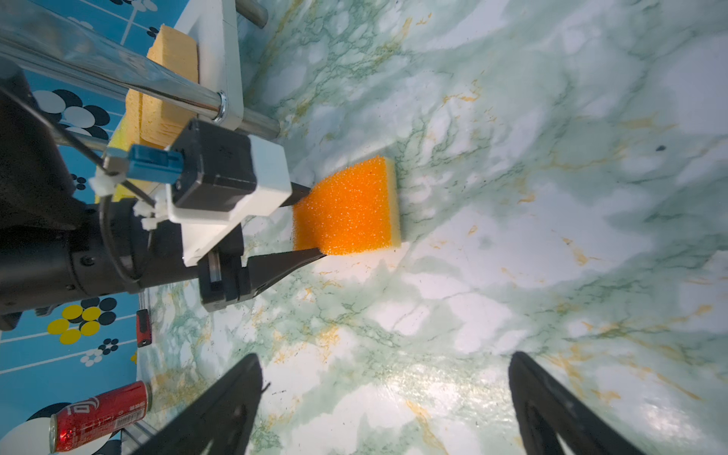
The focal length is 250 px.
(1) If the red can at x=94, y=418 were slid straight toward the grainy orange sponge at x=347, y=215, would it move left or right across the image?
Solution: right
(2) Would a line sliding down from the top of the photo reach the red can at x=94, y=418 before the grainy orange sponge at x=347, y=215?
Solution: no
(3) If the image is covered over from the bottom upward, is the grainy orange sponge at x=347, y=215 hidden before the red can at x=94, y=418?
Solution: no
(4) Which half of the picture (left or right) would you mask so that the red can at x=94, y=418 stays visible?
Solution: right
